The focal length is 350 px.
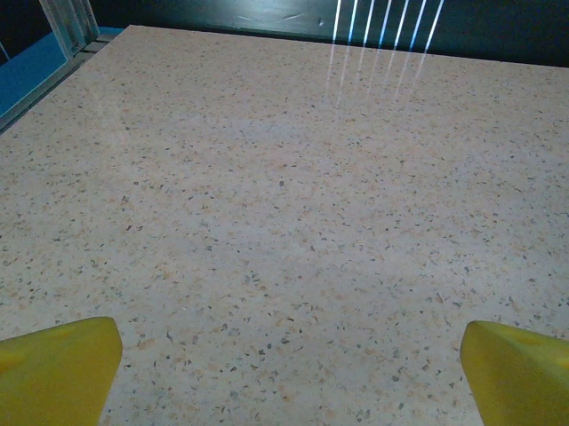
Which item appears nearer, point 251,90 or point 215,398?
point 215,398

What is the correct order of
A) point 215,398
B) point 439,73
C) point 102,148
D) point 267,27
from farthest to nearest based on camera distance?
point 267,27, point 439,73, point 102,148, point 215,398

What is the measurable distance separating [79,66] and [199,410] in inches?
15.11

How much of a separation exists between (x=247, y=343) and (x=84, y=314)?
8.4 centimetres

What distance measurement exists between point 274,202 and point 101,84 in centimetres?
22.1

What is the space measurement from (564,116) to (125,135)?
0.388 meters

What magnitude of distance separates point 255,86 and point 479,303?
10.26 inches

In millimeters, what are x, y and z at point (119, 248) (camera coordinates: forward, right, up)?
(200, -96, -21)

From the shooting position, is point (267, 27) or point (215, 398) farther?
point (267, 27)

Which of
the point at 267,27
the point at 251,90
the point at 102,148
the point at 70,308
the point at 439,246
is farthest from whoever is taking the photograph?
the point at 267,27

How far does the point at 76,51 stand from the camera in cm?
41.9

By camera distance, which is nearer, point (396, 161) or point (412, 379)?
point (412, 379)

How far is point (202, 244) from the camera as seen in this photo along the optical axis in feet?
0.667

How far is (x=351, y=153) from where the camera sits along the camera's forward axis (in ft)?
0.875

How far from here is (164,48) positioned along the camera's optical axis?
1.246 feet

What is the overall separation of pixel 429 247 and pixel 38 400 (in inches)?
7.79

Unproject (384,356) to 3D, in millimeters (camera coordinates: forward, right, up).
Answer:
(164, 48, -69)

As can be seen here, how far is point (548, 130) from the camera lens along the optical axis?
300 millimetres

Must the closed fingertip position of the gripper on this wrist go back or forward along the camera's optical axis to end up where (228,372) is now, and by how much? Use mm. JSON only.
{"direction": "forward", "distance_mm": 63}

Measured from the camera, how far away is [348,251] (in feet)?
0.670

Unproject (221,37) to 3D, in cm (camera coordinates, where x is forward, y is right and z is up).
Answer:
(40.4, -7.4, 20.6)

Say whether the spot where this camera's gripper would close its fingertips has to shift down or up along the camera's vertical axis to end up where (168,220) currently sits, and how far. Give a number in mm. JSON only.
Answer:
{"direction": "up", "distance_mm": 29}

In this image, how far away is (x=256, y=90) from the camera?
0.324 m

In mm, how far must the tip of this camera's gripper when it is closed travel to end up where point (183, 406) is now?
84

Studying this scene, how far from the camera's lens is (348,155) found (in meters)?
0.265

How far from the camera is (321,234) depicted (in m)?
0.212

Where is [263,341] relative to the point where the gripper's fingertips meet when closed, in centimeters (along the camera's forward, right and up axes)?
(7.4, -1.1, -2.8)
